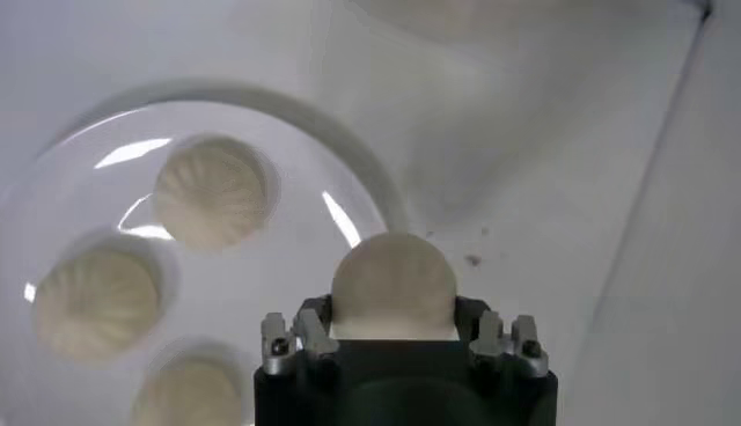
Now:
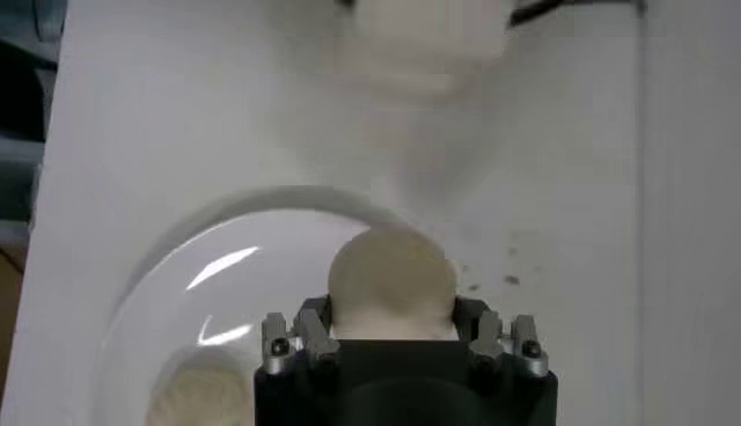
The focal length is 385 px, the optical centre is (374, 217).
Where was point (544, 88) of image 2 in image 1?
[571, 68]
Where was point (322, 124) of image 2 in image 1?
[317, 31]
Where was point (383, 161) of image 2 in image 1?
[373, 93]
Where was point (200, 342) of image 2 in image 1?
[120, 229]
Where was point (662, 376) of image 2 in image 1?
[589, 395]
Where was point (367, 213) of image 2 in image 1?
[340, 145]
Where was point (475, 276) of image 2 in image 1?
[435, 244]
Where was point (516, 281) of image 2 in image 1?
[478, 262]
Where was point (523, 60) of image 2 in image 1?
[559, 30]
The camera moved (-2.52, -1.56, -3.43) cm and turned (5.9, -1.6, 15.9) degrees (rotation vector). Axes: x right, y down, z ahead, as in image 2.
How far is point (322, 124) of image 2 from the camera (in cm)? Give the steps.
Match in image 1: (317, 31)
Lens distortion: small
Without the rotation = (317, 31) rotated by (-5.9, 1.6, -15.9) degrees = (289, 98)
Shift in x = 289 - 322 = -33 px
Pixels from centre = 289 - 374 = -85 px
Depth = (focal length * move right - pixels from centre * move ahead) / shift = (385 * (-2.52) - (-85) * (-3.43)) / (-33) = (-970.2 - 291.55) / (-33) = -1261.75 / (-33) = 38.2 cm
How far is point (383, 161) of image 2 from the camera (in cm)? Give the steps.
Match in image 1: (373, 93)
Lens distortion: small
Without the rotation = (373, 93) rotated by (-5.9, 1.6, -15.9) degrees = (356, 138)
Shift in x = 356 - 383 = -27 px
Pixels from centre = 356 - 374 = -18 px
Depth = (focal length * move right - pixels from centre * move ahead) / shift = (385 * (-2.52) - (-18) * (-3.43)) / (-27) = (-970.2 - 61.74) / (-27) = -1031.94 / (-27) = 38.2 cm
